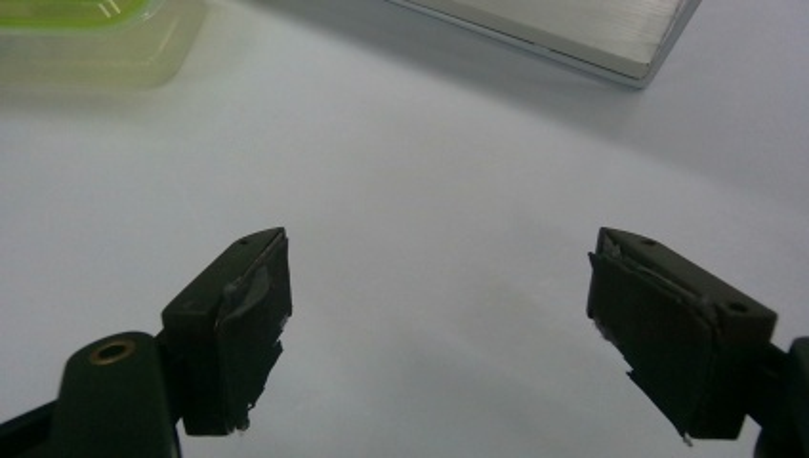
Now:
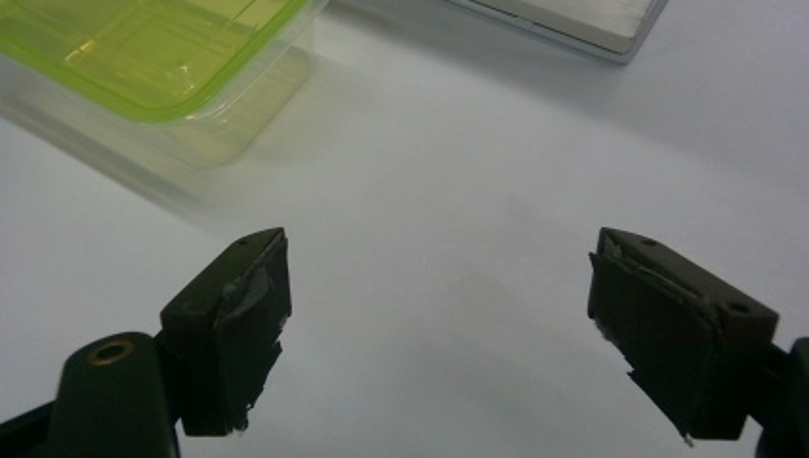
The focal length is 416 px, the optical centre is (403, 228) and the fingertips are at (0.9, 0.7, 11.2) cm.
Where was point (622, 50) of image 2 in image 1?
[639, 75]
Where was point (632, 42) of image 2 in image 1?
[649, 68]
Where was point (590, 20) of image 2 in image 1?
[605, 46]
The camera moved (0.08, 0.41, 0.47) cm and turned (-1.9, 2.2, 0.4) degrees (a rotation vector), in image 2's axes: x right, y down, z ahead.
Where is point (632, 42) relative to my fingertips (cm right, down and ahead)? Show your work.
Same point in image 1: (649, 68)
Lens distortion: small
Without the rotation = (649, 68) rotated by (1.9, -2.2, -0.4) degrees = (630, 54)
Parallax in y = 54 - 42 = 12 px
Pixels from centre = 54 - 228 = -174 px
Depth = (focal length * move down - pixels from centre * move ahead) / parallax = (416 * 0.41 - (-174) * 0.47) / 12 = (170.56 - (-81.78)) / 12 = 252.34 / 12 = 21.0 cm
Right of the camera = (x - centre x) * depth / focal length = (632 - 403) * 21.0 / 416 = 11.6 cm
Down from the camera = (y - centre y) * depth / focal length = (42 - 228) * 21.0 / 416 = -9.4 cm
Offset = (right, down, depth) - fingertips = (11.6, -9.4, 21.0) - (0.9, 0.7, 11.2) = (10.7, -10.1, 9.8) cm
Between the fingers? no
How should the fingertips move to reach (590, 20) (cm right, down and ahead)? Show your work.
Same point in image 1: (605, 46)
Lens distortion: small, but the shift is too small to rely on once the turn is undone
Depth ≈ 21.4 cm
Right of the camera = (x - centre x) * depth / focal length = (590 - 403) * 21.4 / 416 = 9.6 cm
Down from the camera = (y - centre y) * depth / focal length = (20 - 228) * 21.4 / 416 = -10.7 cm
Offset = (right, down, depth) - fingertips = (9.6, -10.7, 21.4) - (0.9, 0.7, 11.2) = (8.7, -11.4, 10.2) cm
Between the fingers? no
